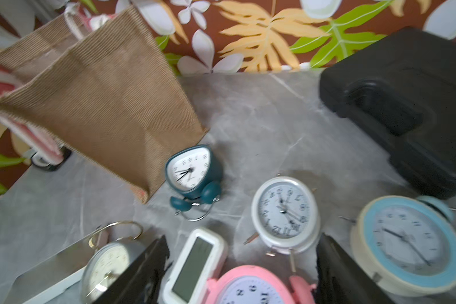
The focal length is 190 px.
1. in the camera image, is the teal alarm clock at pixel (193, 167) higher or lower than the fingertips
In the camera image, the teal alarm clock at pixel (193, 167) appears higher than the fingertips.
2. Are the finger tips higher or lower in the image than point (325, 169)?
The finger tips are lower in the image.
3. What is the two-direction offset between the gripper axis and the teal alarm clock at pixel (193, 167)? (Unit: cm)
Shift 7.6cm left and 9.8cm down.
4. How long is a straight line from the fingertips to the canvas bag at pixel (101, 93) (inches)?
Estimated at 10.7in.
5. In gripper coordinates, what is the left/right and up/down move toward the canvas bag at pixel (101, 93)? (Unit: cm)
It's 18.6cm left and 2.2cm up in the gripper's frame.
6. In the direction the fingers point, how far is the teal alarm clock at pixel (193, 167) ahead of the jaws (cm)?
20.8cm forward.
